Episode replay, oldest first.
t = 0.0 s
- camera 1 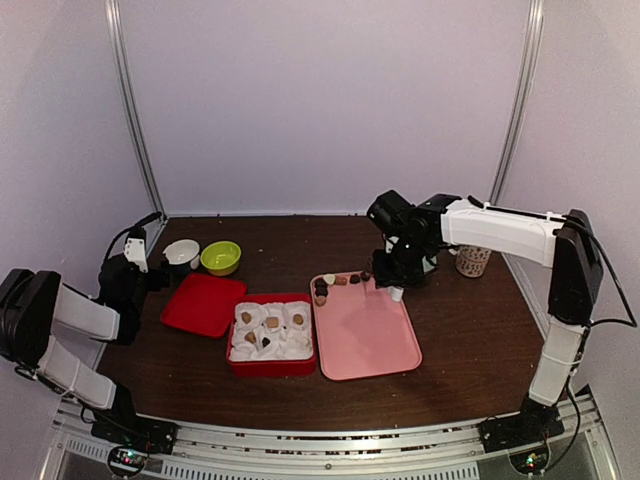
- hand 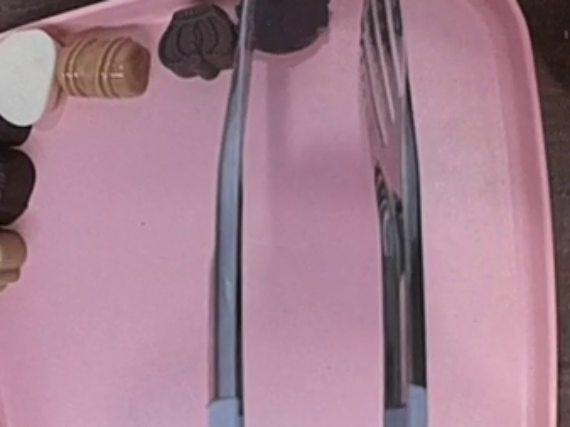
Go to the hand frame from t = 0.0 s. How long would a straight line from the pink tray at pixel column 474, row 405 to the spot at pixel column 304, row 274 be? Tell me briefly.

Close to 0.072 m.

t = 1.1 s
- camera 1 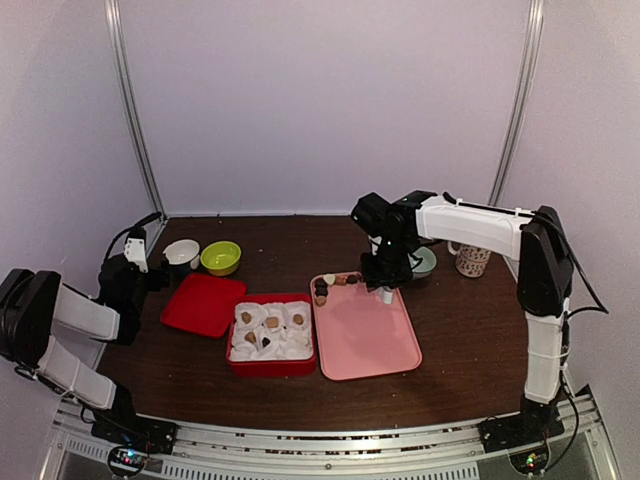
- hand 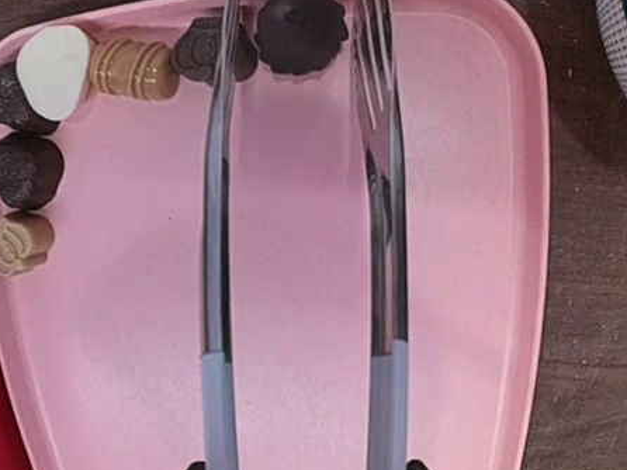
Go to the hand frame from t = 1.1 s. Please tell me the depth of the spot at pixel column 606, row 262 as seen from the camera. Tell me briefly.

Looks like 0.164 m.

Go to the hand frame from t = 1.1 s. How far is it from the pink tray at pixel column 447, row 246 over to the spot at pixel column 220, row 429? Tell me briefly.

0.111 m or so.

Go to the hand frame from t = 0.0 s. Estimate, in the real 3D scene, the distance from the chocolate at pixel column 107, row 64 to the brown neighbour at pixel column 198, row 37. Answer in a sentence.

The distance is about 0.032 m.

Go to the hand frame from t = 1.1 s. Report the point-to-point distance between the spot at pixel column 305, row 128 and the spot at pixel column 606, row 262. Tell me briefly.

0.127 m

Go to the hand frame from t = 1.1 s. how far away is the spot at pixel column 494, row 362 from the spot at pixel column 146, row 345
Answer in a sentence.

I'd say 0.136 m.

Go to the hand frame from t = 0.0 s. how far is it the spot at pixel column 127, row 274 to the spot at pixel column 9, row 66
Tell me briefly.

Looks like 0.087 m.

